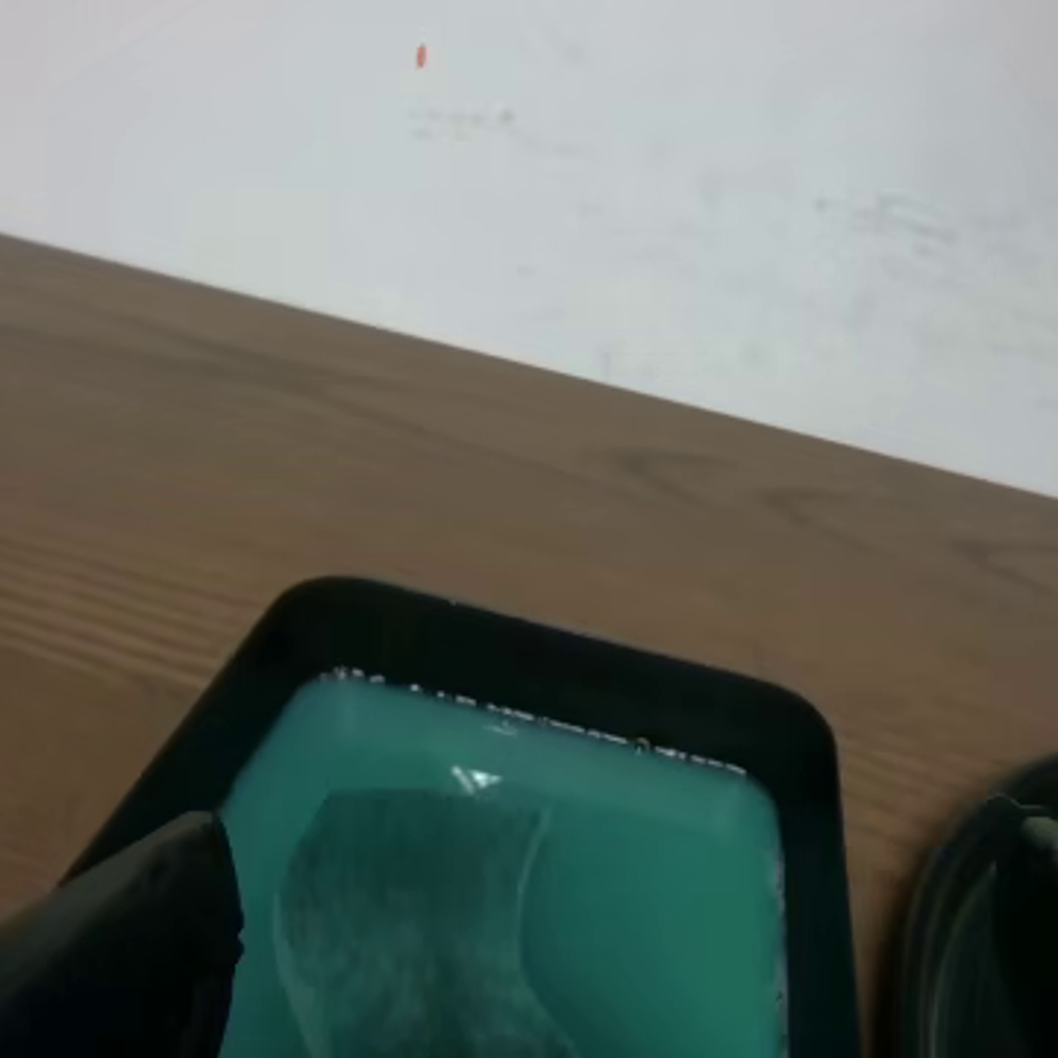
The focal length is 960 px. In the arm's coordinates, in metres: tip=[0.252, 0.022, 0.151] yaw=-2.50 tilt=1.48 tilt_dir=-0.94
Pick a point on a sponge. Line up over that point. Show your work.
Sponge: pixel (409, 912)
Spot straight below the gripper: below the image
Error right in the image ≈ -0.021 m
Error up in the image ≈ 0.088 m
Image right, in the arm's axes = (cos(yaw), sin(yaw)) = (cos(-2.50), sin(-2.50)) = (-0.801, -0.598)
Image up, in the arm's axes = (-sin(yaw), cos(yaw)) = (0.598, -0.801)
Move = error right * image right + error up * image up = -0.021 * (-0.801, -0.598) + 0.088 * (0.598, -0.801) = (0.069, -0.058) m
Goal = tip + move = (0.252, 0.022) + (0.069, -0.058) = (0.321, -0.036) m
Length of the move = sqrt(0.069^2 + (-0.058)^2) = 0.090 m
Lined up before the move (within 0.02 m)? 0.090 >= 0.02, so no
